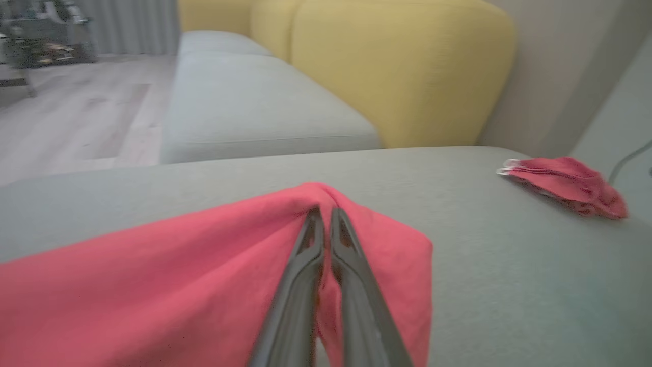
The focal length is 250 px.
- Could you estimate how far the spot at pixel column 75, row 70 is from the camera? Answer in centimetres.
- about 202.7 centimetres
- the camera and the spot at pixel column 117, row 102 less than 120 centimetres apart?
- no
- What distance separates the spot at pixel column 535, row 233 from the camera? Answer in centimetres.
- about 33.1 centimetres
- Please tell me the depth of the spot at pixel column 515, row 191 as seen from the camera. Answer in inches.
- about 16.4 inches
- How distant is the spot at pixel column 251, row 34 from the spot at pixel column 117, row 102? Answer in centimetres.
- about 137.7 centimetres
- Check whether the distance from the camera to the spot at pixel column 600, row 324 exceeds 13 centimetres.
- yes
